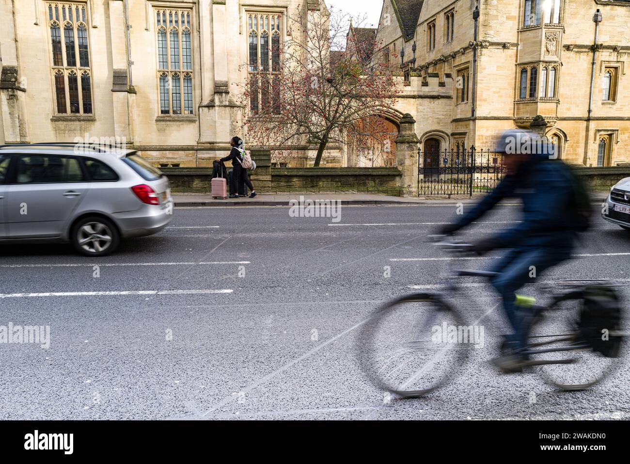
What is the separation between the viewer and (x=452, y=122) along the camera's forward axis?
3250cm

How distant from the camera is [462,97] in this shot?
3167 cm

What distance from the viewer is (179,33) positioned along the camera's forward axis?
2595 centimetres

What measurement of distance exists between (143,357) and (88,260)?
416cm

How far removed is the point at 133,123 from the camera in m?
25.3

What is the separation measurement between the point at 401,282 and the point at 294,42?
2034 centimetres

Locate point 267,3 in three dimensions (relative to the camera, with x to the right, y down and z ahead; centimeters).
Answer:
(-264, -1264, 2589)

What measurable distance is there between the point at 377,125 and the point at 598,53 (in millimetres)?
18559

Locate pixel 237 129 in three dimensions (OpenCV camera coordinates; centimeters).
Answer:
(-424, -561, 2570)

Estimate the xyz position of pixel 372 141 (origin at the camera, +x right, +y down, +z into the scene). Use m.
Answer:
(2.98, -4.64, 24.09)

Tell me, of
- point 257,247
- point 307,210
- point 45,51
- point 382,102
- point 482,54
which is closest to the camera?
point 257,247

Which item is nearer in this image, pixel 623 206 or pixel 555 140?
pixel 623 206

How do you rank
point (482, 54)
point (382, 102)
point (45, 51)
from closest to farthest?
point (382, 102)
point (45, 51)
point (482, 54)

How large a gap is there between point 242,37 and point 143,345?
24885 mm

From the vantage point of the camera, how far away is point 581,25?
3009 cm

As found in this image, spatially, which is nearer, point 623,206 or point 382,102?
point 623,206

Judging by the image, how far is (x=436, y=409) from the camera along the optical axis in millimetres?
3270

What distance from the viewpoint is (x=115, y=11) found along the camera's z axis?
24.5m

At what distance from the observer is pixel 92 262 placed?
7.45 metres

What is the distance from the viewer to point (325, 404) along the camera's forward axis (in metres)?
3.30

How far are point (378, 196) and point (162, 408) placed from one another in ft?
49.8

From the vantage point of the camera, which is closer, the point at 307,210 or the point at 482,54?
the point at 307,210

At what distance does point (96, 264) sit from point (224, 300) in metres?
2.87
